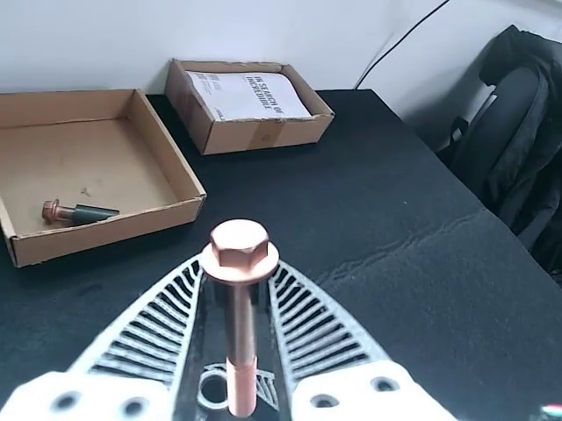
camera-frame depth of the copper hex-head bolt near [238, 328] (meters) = 0.124
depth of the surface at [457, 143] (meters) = 0.860
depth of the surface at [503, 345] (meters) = 0.435
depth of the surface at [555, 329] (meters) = 0.497
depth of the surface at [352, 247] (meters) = 0.440
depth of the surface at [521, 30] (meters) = 0.813
